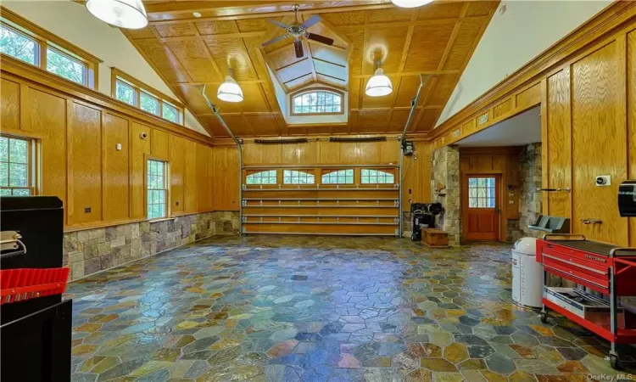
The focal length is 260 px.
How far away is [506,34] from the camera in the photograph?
423 centimetres

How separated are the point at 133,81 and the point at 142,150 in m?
1.47

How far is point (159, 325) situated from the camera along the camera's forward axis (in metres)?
2.83

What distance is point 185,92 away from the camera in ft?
22.6

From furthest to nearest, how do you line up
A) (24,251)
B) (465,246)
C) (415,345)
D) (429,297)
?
(465,246) → (429,297) → (415,345) → (24,251)

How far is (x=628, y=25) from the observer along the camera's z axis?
7.97 feet

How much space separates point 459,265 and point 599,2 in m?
4.18

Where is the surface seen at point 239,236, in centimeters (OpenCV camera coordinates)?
(-258, 149, 855)

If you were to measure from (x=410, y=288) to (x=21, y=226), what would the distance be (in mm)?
4059

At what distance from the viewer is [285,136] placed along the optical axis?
8844mm

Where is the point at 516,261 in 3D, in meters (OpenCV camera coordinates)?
(2.55, 0.91, 3.33)

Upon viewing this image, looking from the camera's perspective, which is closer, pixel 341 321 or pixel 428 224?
pixel 341 321

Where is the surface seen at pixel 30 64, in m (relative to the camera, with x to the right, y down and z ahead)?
(-4.04, -1.78, 3.64)

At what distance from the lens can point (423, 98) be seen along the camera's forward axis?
269 inches

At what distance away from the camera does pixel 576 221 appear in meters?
2.98

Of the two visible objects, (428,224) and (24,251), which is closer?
(24,251)

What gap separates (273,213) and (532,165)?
771cm

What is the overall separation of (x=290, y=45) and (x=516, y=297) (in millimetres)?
6130

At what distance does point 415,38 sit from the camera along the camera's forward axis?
5.14 m

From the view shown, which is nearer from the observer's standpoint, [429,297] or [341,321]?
[341,321]

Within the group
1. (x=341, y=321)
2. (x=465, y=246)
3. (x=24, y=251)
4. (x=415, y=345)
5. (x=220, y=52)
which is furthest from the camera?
(x=465, y=246)

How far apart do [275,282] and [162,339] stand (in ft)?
5.98

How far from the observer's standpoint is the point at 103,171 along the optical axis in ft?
16.0
